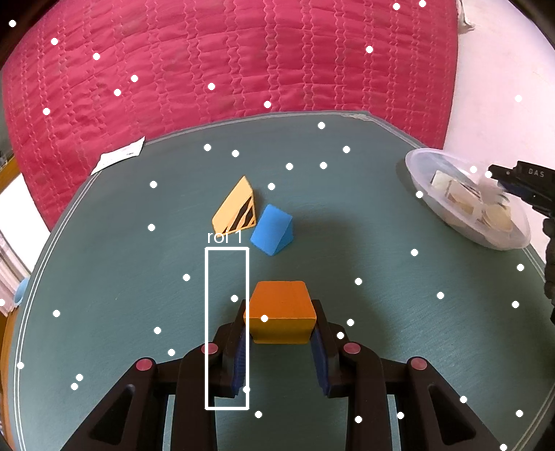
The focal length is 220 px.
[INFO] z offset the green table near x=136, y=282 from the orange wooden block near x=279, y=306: 7.4 cm.
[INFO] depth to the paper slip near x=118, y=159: 41.6 cm.
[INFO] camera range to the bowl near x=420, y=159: 28.2 cm.
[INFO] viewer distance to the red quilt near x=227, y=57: 44.9 cm.
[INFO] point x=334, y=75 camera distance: 53.7 cm.
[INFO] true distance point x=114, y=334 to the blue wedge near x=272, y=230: 16.7 cm.
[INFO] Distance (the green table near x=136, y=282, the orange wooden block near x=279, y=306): 15.3 cm.
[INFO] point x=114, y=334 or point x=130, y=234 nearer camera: Point x=114, y=334.
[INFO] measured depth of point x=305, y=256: 18.8 cm.
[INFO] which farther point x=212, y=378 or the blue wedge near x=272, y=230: The blue wedge near x=272, y=230.
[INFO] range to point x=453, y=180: 21.3 cm.
